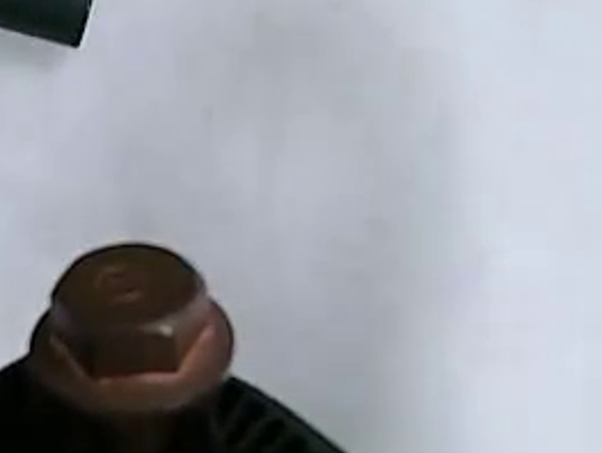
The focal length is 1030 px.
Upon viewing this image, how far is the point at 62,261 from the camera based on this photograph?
22.9cm

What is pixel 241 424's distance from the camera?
118 mm

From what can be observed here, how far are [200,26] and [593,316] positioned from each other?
121 mm

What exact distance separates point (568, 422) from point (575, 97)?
80 mm

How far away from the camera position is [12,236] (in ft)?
0.74

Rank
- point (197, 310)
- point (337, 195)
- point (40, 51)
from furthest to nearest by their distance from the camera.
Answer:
point (337, 195), point (40, 51), point (197, 310)

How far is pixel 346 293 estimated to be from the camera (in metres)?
0.25

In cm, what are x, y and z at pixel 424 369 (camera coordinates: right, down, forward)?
(3.0, 3.5, 25.6)

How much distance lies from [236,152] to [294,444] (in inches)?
5.08

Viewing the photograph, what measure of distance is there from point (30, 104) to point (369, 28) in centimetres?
8.0

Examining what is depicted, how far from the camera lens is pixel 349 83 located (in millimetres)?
242

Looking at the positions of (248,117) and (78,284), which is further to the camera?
(248,117)

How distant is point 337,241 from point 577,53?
0.07 meters

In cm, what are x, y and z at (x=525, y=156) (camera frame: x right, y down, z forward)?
(5.3, -1.7, 25.6)

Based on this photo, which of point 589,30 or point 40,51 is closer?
point 40,51

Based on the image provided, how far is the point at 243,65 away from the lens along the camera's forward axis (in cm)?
23.5

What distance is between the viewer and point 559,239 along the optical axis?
261 millimetres

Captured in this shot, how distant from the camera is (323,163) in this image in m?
0.24

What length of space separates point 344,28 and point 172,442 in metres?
0.14

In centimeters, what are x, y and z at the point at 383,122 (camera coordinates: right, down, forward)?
(1.9, -2.4, 24.5)

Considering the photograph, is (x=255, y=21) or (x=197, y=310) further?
(x=255, y=21)

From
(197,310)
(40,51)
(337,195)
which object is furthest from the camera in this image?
(337,195)

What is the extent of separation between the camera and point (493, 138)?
0.25 m
